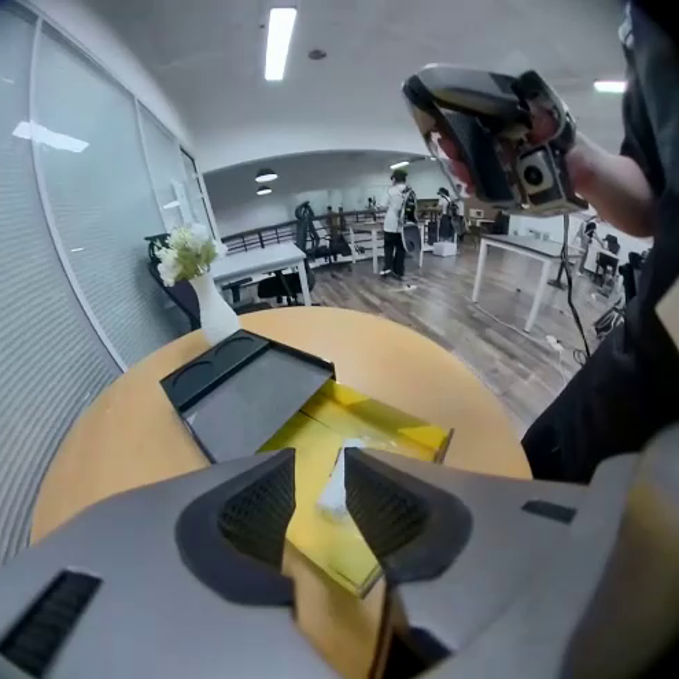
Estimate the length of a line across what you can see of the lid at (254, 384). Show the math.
True size ≈ 21.1 cm
Opposite edges: (189, 428), (302, 353)
Size in the image = √((302 − 189)² + (428 − 353)²) = 136 px
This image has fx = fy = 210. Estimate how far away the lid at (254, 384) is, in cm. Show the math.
Depth = focal length × true size ÷ size in the image = 210 × 21.1 ÷ 136 = 32.6 cm
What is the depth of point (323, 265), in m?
3.987
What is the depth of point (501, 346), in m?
1.361
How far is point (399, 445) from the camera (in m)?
0.254
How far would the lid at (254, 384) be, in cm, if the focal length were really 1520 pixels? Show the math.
Depth = focal length × true size ÷ size in the image = 1520 × 21.1 ÷ 136 = 235.8 cm
